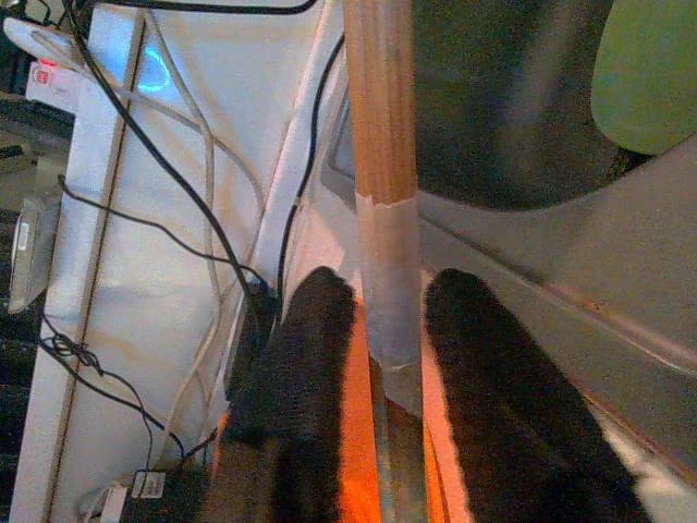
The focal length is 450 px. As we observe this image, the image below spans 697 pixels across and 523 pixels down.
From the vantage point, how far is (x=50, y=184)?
1.427 feet

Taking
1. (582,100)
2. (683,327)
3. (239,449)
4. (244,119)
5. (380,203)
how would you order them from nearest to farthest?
(239,449), (380,203), (683,327), (582,100), (244,119)

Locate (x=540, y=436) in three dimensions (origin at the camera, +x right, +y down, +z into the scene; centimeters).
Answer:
(2.7, 2.4, 6.1)

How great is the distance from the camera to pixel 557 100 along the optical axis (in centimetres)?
39.8

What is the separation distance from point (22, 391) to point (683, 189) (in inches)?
27.01

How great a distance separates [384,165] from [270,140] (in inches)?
17.52

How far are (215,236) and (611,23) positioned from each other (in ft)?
1.400

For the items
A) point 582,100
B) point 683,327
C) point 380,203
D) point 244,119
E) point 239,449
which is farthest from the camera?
point 244,119

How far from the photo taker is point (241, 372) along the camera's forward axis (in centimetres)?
50.0

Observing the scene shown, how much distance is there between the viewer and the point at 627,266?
0.391ft

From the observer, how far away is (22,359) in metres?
0.536

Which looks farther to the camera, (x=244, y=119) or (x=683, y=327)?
(x=244, y=119)

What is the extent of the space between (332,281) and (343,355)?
2.3 cm

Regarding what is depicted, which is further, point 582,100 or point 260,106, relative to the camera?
point 260,106

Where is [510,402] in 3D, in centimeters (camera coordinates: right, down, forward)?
(2.4, 2.1, 6.6)

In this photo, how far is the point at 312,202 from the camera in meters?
0.472

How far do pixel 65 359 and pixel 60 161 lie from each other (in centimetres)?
21.9

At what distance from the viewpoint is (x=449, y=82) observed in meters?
0.418

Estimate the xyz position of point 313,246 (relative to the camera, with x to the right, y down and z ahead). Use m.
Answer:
(-0.038, -0.016, 0.432)

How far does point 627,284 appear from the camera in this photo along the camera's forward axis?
11.8 centimetres

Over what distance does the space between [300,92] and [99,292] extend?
32.1 cm

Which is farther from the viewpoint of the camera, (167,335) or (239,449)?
(167,335)

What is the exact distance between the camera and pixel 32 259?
16.50 inches
